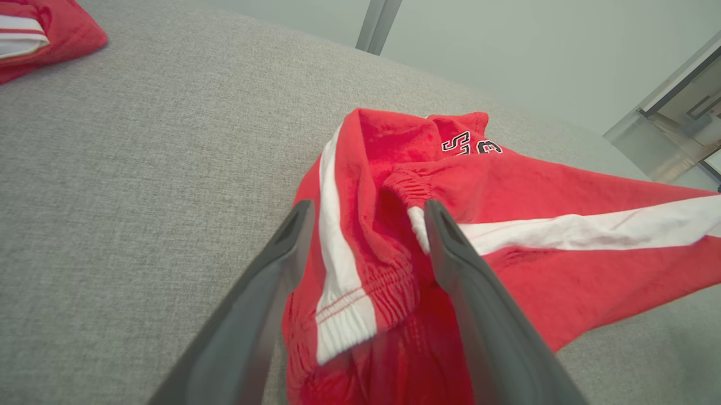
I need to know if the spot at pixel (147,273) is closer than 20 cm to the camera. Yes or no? Yes
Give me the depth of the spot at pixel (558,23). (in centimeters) 70 cm
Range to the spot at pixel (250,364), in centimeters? 6 cm
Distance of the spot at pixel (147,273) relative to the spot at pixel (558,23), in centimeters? 98 cm
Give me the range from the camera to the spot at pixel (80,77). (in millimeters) 171 mm
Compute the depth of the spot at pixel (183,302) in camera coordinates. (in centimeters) 12 cm
